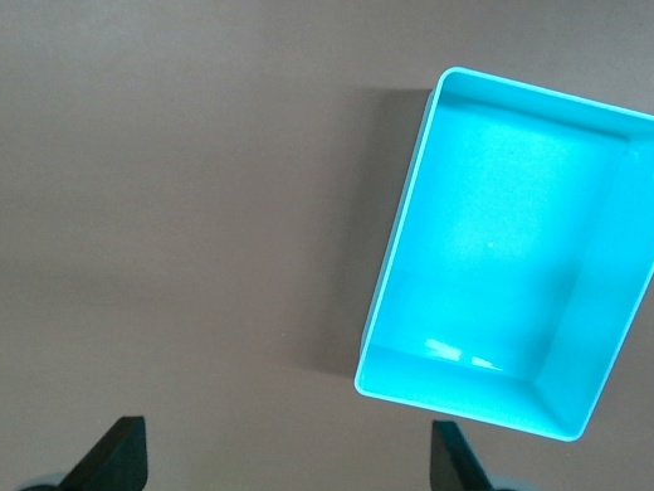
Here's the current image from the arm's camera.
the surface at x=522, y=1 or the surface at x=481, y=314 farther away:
the surface at x=481, y=314
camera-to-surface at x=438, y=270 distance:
21.8 in
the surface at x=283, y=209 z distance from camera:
21.4 in
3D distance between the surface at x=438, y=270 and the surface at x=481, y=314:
2.9 in
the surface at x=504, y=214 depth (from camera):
21.1 in
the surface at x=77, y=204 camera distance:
21.8 in
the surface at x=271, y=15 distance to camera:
19.6 in
